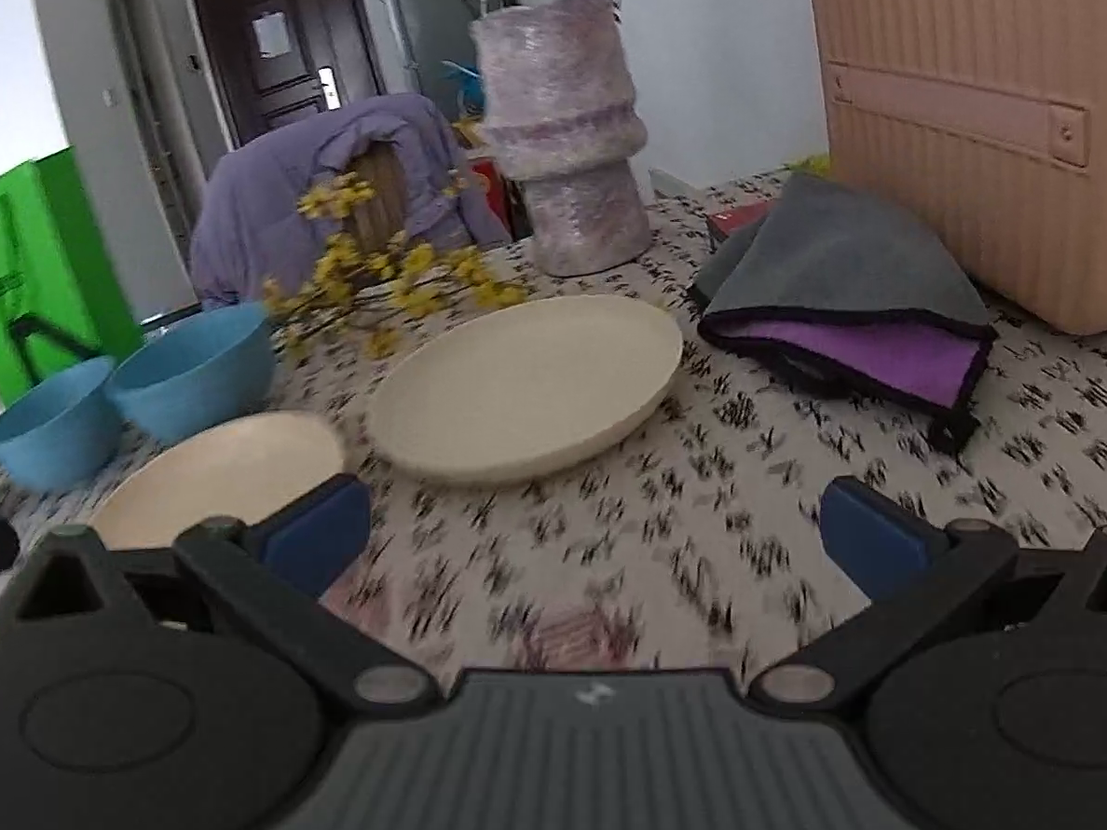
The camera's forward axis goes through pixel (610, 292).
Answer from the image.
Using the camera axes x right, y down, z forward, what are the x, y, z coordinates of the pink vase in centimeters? -3.0, -15.5, 54.6
